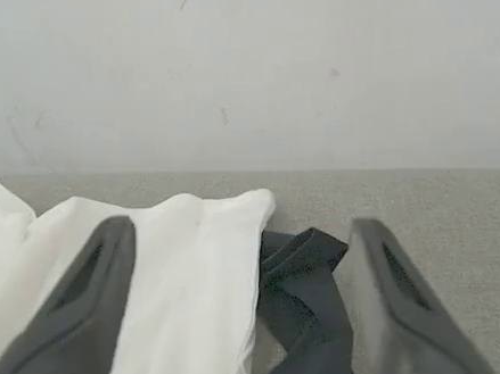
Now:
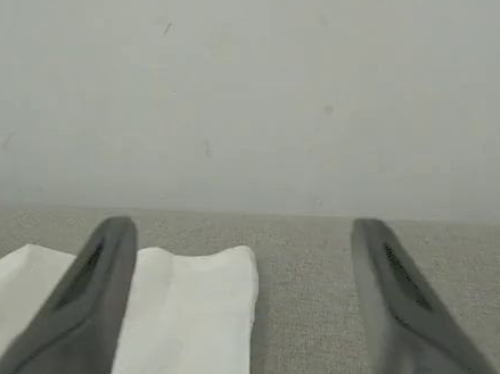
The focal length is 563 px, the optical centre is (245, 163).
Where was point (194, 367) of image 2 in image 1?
[227, 285]
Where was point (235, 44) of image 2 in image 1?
[246, 16]
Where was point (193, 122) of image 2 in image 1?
[210, 92]
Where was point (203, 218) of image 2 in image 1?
[225, 173]
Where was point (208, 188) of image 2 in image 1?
[227, 154]
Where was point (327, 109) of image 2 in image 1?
[334, 72]
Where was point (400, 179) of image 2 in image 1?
[405, 135]
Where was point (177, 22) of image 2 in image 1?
out of view
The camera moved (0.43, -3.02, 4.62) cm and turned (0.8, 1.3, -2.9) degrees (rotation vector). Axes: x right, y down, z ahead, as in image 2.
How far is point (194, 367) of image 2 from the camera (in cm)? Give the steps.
In image 1: (227, 285)
Lens distortion: small
With the camera's turn undone = (227, 285) rotated by (-0.8, -1.3, 2.9) degrees = (208, 292)
Parallax in y = 292 - 367 = -75 px
Pixels from centre = 292 - 163 = 129 px
Depth = (focal length * move down - pixels from centre * move ahead) / parallax = (563 * (-3.02) - 129 * 4.62) / (-75) = (-1700.26 - 595.98) / (-75) = -2296.24 / (-75) = 30.6 cm
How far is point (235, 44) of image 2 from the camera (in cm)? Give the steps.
In image 1: (246, 16)
Lens distortion: small
With the camera's turn undone = (246, 16) rotated by (-0.8, -1.3, 2.9) degrees = (240, 24)
Parallax in y = 24 - 44 = -20 px
Pixels from centre = 24 - 163 = -139 px
Depth = (focal length * move down - pixels from centre * move ahead) / parallax = (563 * (-3.02) - (-139) * 4.62) / (-20) = (-1700.26 - (-642.18)) / (-20) = -1058.08 / (-20) = 52.9 cm
